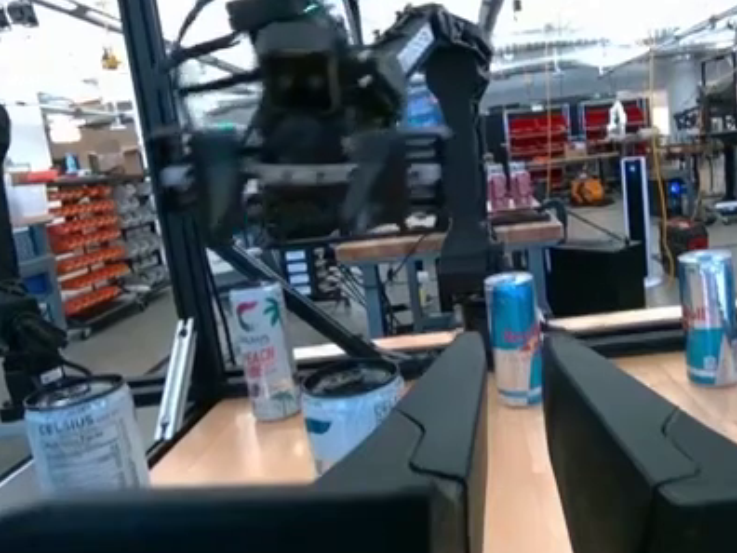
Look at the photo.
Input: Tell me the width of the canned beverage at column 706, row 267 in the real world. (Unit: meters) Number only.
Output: 0.050
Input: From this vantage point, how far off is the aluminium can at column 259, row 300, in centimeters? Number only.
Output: 65.1
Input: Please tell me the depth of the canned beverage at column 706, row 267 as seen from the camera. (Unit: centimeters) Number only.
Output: 60.3
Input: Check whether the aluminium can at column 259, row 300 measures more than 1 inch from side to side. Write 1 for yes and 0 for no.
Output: 1
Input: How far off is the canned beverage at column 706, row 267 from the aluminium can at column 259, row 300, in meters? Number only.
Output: 0.464
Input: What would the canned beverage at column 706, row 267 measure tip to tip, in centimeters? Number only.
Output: 13.7
